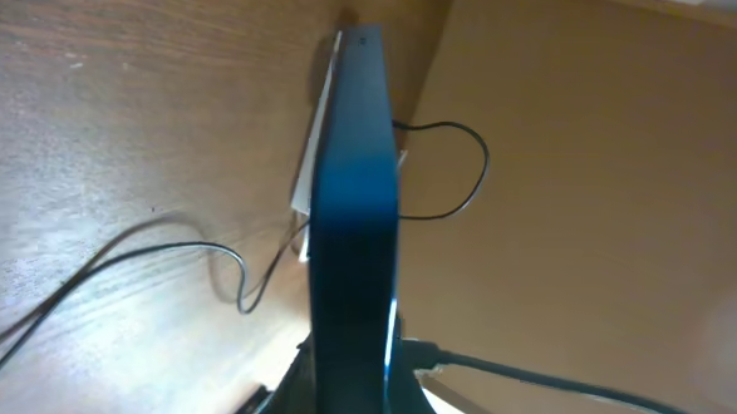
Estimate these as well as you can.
the depth at pixel (x=630, y=109)? No need to be exact. -> 67 cm
Nearer to camera: pixel (x=1, y=346), or pixel (x=284, y=45)? -> Pixel (x=1, y=346)
Where along the depth axis is pixel (x=303, y=60), counting from the camera? No need to be exact. -> 38 cm
